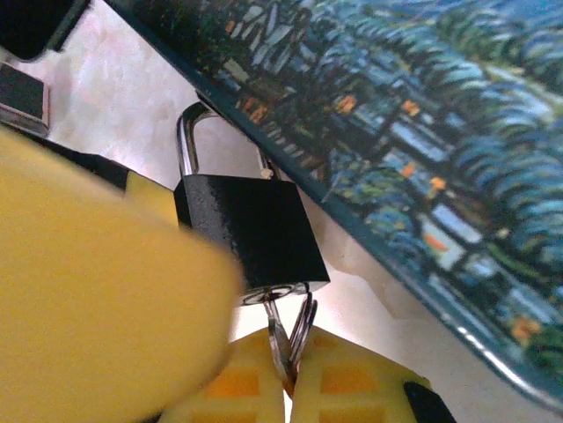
depth to the key @ [280, 339] (centimetres): 7.9
pixel [44, 120] minus the padlock @ [251, 233] depth (centimetres): 20.6
estimated depth of pixel [209, 28] (centimetres): 7.7
